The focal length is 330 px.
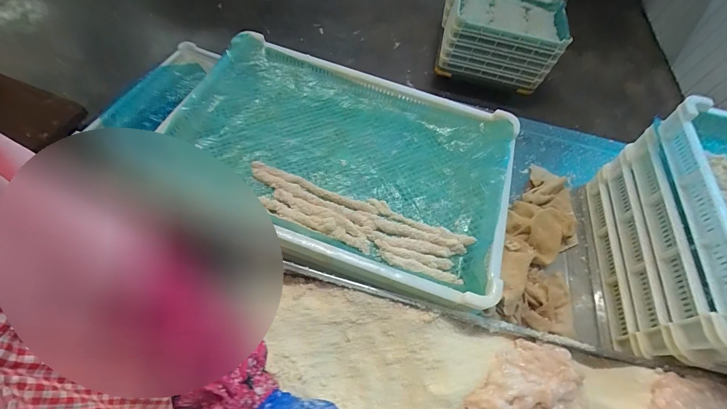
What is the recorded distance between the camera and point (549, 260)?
1.931 ft

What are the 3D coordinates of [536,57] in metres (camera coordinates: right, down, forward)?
(0.921, -0.783, 1.737)

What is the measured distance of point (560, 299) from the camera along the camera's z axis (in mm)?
558

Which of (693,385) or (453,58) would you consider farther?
(453,58)

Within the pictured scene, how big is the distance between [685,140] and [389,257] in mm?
508

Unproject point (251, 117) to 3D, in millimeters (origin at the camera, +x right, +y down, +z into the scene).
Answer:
(-221, -171, 641)

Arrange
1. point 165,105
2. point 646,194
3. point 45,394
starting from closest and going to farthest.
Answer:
point 45,394
point 646,194
point 165,105

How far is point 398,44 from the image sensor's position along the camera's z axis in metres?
2.236

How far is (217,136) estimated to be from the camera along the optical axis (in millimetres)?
611

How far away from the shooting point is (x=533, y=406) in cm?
40.6

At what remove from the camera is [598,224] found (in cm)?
65.8

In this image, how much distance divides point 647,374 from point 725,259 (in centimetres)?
18.6

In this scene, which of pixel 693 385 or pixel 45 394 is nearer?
pixel 45 394

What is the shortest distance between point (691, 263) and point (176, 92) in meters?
1.600

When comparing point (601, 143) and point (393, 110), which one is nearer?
point (393, 110)

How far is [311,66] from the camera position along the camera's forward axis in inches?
26.97

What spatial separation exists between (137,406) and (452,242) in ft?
1.407

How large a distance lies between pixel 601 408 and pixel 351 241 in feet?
1.363

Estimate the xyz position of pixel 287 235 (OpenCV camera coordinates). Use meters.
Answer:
(-0.110, 0.045, 0.475)

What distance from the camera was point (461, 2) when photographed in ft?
5.693

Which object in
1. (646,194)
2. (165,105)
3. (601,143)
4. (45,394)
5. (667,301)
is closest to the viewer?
(45,394)

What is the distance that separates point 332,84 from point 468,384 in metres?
0.588

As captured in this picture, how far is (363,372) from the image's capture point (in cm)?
45.5
